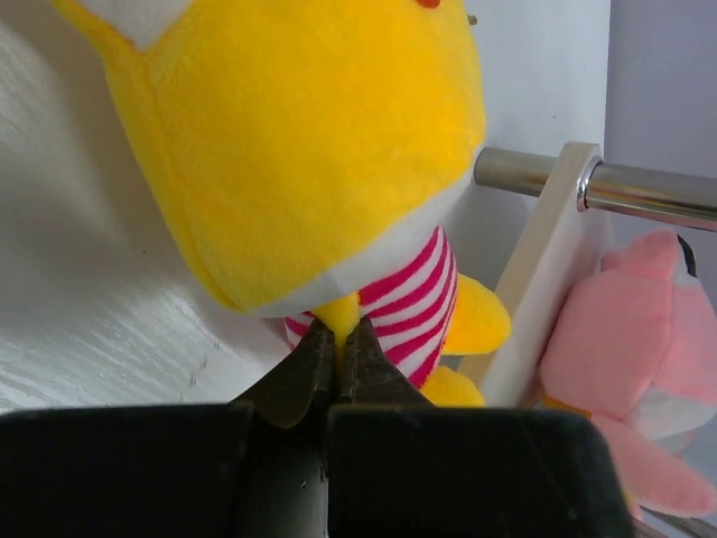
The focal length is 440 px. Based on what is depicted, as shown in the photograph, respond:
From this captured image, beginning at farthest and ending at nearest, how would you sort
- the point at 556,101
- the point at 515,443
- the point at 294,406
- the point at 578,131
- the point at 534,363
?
the point at 578,131
the point at 556,101
the point at 534,363
the point at 294,406
the point at 515,443

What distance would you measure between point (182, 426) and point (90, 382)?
0.431 ft

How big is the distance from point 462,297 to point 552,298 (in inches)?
3.65

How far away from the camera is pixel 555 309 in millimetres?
260

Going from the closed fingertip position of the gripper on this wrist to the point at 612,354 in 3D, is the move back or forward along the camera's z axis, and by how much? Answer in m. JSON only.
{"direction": "forward", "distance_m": 0.081}

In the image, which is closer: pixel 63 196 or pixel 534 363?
pixel 63 196

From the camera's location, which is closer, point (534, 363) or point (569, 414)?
point (569, 414)

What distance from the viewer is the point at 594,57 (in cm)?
35.6

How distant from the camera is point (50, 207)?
11.8 cm

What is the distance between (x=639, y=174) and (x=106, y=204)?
0.24 meters

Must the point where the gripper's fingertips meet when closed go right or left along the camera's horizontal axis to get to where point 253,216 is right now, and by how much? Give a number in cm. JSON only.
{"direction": "left", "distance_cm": 1.9}

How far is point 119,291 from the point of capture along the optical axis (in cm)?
13.8

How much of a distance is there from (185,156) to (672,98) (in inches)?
17.49

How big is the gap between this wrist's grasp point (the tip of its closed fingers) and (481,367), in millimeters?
98

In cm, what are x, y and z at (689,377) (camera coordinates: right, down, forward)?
(16.0, 5.0, 21.2)

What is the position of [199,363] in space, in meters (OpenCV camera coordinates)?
(-0.062, 0.034, 0.168)

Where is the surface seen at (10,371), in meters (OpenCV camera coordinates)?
(-0.099, 0.027, 0.122)

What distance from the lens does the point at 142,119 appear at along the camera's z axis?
0.10 meters

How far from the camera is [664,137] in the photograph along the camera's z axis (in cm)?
41.4

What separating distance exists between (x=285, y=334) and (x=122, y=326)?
2.79 inches

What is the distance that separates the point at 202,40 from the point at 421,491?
9.6cm

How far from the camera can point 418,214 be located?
108 mm

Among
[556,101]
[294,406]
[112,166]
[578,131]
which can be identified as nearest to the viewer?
[294,406]

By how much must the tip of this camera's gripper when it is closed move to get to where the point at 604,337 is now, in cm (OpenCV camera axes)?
(13.7, 1.8, 8.6)

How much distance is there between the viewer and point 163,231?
5.61 inches

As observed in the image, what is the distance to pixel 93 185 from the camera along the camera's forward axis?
0.12m

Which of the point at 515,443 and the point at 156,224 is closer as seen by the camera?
the point at 515,443
